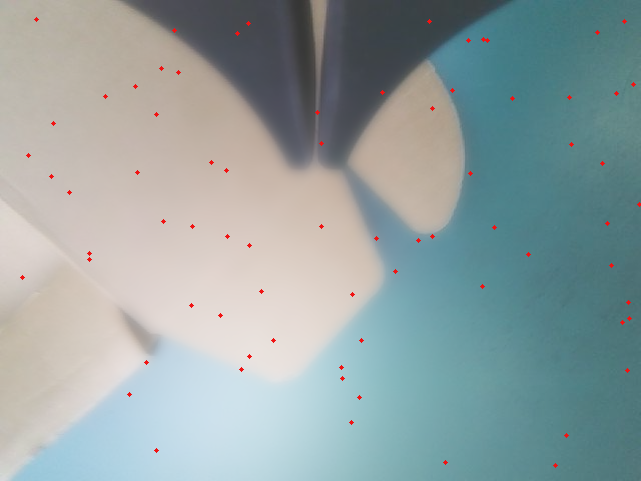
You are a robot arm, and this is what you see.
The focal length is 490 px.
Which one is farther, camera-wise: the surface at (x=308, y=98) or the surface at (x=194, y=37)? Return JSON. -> {"estimate": "surface at (x=308, y=98)"}
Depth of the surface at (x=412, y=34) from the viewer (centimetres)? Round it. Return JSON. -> {"estimate_cm": 7}
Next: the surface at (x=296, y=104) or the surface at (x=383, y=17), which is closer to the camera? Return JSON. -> {"estimate": "surface at (x=383, y=17)"}
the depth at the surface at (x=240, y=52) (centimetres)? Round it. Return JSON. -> {"estimate_cm": 7}
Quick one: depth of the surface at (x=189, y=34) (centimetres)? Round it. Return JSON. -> {"estimate_cm": 7}
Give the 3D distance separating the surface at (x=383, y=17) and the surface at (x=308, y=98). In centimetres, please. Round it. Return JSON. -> {"estimate_cm": 4}
